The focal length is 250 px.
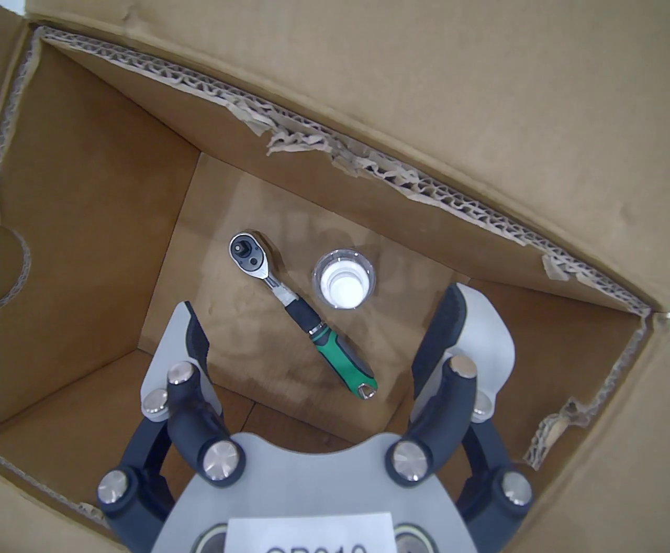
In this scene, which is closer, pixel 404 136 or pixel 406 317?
pixel 404 136

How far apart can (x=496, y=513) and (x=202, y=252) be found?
0.27m

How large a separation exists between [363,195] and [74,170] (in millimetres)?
162

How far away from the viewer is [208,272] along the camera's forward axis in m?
0.25

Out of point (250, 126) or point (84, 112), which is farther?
point (84, 112)

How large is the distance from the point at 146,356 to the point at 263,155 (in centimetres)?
24.4

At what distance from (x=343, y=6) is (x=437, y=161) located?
0.06 metres

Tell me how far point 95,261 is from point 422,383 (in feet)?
0.72

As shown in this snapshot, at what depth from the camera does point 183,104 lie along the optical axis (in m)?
0.11

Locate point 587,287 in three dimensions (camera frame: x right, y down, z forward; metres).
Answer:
(0.115, 0.004, 0.105)

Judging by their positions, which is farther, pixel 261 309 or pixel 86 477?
pixel 261 309

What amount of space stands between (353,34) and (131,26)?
3.07 inches

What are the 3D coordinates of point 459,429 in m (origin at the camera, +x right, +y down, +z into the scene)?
(0.035, 0.040, 0.066)

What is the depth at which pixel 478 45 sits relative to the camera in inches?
2.70

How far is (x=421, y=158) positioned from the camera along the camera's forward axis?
84mm

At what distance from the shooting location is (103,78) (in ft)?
0.38

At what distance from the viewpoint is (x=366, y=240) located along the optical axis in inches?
9.75

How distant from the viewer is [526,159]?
0.08 metres

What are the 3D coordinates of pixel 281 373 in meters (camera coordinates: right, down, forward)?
(-0.050, 0.101, 0.267)

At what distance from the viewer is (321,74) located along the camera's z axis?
0.256ft

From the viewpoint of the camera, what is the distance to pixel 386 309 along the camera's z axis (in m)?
0.26

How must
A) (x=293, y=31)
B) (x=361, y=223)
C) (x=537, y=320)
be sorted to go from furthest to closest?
(x=361, y=223) > (x=537, y=320) > (x=293, y=31)

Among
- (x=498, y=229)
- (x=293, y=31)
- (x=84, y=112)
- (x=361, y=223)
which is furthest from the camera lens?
(x=361, y=223)
